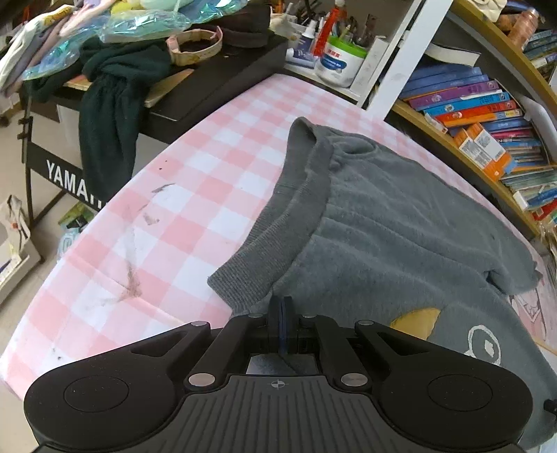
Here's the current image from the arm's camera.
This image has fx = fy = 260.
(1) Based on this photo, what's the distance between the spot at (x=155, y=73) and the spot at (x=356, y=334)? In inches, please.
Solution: I get 12.2 in.
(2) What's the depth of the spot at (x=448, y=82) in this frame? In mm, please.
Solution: Its depth is about 398 mm.
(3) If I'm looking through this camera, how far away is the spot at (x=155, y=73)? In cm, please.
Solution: That's 22.3 cm.
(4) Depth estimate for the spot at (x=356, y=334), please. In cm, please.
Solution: It's roughly 9.1 cm from the lens.
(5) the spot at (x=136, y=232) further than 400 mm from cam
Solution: No
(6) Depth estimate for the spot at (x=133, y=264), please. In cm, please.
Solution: About 15.5 cm.
